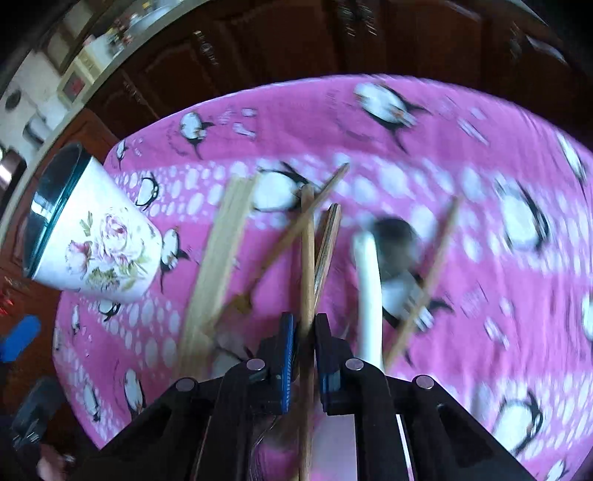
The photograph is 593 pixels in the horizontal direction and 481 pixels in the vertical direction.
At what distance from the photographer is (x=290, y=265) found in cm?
14.0

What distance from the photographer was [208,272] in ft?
0.50

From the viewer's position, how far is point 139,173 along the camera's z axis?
0.781 feet

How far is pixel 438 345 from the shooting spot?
0.10m

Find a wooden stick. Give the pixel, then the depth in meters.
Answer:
[307,259], 0.130 meters

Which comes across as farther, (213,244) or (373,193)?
(213,244)

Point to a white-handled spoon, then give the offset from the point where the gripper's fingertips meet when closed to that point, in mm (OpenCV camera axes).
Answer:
[367,281], offset (35, -27, -14)

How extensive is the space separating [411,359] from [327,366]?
0.178 feet

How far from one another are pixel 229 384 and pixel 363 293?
7.8cm

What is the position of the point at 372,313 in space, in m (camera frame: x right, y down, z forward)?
(0.037, 0.025, 0.108)

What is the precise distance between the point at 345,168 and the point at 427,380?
13.9cm

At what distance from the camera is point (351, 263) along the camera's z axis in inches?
5.13

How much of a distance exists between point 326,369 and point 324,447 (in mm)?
62

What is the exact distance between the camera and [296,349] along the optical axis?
10.9cm

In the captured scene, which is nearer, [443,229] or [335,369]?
[335,369]

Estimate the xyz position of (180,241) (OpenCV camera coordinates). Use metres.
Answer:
(-0.101, -0.018, 0.175)

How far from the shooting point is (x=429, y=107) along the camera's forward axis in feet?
0.38

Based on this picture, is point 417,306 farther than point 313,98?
No

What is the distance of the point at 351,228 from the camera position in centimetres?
13.8
